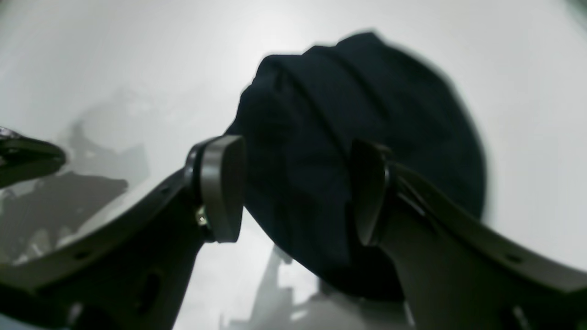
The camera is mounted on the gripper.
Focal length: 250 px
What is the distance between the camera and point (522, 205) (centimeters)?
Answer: 22.3
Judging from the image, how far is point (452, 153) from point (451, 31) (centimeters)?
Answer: 17.1
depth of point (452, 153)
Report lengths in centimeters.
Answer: 21.0
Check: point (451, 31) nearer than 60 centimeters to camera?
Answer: yep
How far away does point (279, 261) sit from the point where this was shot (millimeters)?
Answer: 238
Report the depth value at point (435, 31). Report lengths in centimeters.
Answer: 29.0
